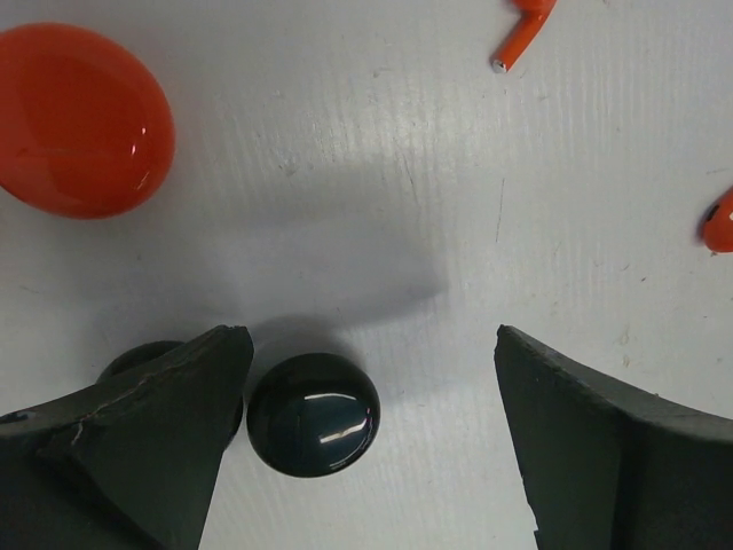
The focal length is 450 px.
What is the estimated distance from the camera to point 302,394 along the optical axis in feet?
0.504

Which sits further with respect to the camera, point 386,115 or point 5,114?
point 386,115

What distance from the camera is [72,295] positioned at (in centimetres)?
14.5

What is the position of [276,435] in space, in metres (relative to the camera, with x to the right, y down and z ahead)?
(-0.031, 0.054, 0.155)

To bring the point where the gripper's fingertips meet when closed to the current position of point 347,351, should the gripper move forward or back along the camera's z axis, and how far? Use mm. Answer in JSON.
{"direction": "forward", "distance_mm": 25}

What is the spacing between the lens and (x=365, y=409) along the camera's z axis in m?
0.161

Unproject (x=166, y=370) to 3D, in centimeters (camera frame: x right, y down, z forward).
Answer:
(-4.5, 2.0, 10.0)

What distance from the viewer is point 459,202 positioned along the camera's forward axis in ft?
0.533

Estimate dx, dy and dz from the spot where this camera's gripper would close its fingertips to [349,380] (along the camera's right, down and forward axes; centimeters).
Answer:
(-0.6, 1.8, 1.0)

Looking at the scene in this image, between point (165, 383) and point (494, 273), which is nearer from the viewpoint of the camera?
point (165, 383)

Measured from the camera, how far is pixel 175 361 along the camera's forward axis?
0.106m

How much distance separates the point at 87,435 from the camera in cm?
7.0

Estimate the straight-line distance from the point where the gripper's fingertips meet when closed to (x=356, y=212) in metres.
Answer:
0.042

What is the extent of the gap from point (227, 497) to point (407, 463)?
0.078 m

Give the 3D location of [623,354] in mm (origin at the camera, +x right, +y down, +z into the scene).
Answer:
(118, 35, 205)

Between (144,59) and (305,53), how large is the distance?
46mm

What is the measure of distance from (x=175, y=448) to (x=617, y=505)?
8.9 cm

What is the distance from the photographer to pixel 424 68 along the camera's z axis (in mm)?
144

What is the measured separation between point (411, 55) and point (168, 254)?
0.333 feet

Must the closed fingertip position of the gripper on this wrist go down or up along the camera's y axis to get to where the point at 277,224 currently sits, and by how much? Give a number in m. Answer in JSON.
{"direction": "up", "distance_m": 0.037}

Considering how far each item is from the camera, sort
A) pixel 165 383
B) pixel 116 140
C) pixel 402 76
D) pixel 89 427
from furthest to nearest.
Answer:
pixel 402 76, pixel 116 140, pixel 165 383, pixel 89 427

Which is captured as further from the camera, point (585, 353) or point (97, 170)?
point (585, 353)

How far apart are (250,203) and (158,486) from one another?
87 mm

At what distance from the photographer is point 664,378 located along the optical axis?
21.6 centimetres

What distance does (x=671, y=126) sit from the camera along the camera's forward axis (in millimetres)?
170

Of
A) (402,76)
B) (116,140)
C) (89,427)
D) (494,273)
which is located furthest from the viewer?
(494,273)

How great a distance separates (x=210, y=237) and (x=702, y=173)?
19.3 centimetres
